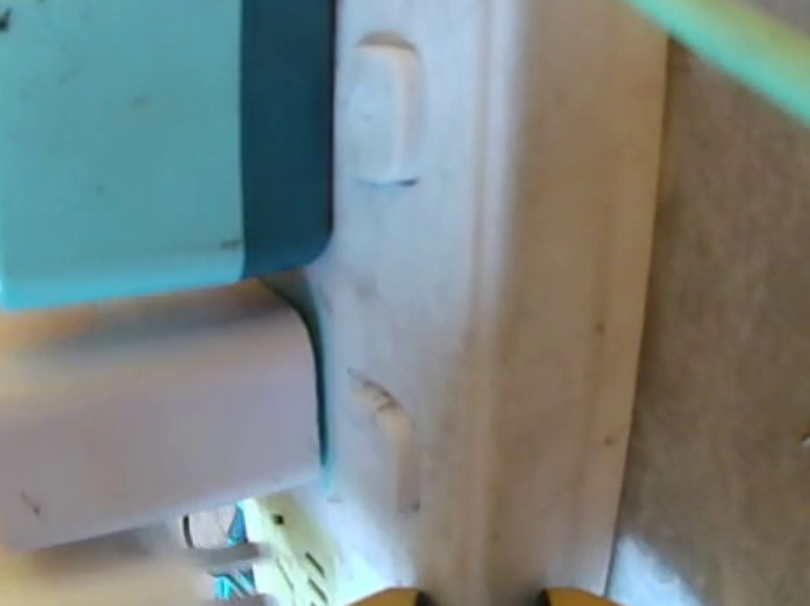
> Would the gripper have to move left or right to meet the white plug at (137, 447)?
left
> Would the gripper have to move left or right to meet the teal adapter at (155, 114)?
left
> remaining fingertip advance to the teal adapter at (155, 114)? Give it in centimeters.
about 1.3 centimeters
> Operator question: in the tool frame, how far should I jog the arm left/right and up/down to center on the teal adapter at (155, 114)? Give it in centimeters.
left by 3.7 centimeters; up by 6.2 centimeters
